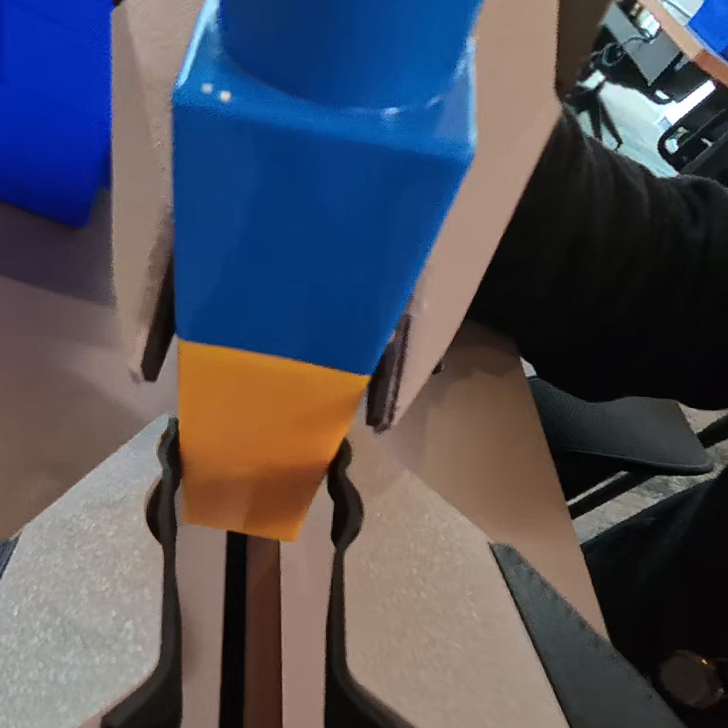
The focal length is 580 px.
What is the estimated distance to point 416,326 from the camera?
99 mm

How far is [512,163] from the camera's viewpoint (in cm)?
11.2

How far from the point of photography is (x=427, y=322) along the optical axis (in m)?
0.100

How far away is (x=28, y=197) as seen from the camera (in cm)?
23.2

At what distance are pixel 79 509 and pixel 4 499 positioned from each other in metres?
0.091

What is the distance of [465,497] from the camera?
0.882 ft

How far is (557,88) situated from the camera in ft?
0.391

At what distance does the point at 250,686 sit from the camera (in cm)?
16.1

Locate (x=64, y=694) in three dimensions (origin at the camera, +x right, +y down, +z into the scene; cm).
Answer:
(-3.5, 3.9, 5.8)

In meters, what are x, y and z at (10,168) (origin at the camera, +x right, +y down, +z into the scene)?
(-0.137, -0.074, 0.222)

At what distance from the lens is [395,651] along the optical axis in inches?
2.81

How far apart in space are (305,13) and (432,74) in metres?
0.014

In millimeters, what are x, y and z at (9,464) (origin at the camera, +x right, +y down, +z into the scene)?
(-111, 31, 164)

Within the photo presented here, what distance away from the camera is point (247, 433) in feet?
0.340
